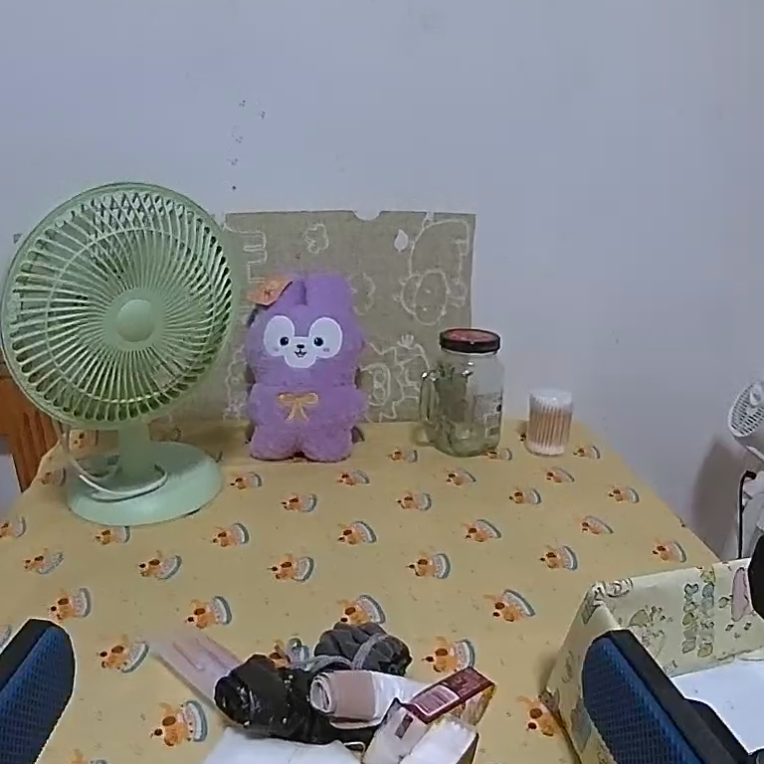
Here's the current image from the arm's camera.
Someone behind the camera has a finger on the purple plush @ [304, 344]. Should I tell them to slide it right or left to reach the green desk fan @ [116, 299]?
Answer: left
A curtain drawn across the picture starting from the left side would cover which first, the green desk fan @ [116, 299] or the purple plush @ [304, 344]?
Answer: the green desk fan
